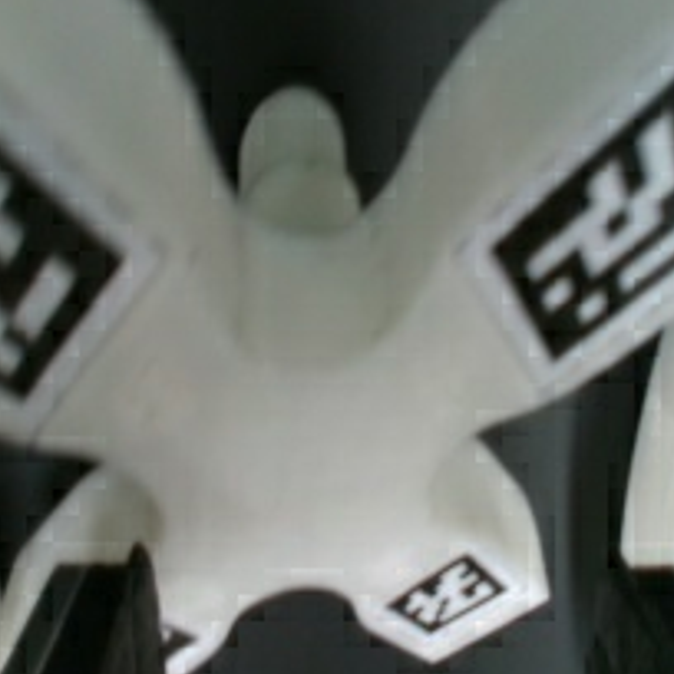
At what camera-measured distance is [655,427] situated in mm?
126

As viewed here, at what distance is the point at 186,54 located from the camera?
0.101 meters

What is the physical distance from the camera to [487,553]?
0.113 meters

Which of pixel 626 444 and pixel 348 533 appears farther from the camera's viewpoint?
pixel 626 444

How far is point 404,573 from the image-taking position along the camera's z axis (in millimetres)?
117

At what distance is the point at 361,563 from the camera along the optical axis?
0.382ft

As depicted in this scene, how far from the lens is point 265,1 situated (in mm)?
101

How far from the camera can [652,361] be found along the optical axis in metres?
0.128

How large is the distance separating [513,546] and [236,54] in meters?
0.084

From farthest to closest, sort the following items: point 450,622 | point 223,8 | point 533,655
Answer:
1. point 533,655
2. point 450,622
3. point 223,8

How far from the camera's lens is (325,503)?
11.0 centimetres

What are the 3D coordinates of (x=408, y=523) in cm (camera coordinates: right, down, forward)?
(1.5, 2.3, 11.2)

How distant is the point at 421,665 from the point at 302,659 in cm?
3.2

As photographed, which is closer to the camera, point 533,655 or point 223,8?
point 223,8

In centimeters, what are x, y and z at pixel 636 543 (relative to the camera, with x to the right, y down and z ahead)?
(7.7, 3.0, 13.3)

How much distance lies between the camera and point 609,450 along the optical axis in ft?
0.442

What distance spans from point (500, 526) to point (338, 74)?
0.216 feet

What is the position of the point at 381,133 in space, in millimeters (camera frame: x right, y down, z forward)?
(9, -24, 109)

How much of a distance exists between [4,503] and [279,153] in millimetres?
78

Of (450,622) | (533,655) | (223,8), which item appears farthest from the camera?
(533,655)

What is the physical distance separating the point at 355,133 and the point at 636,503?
0.090 meters

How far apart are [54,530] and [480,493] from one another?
0.297 ft
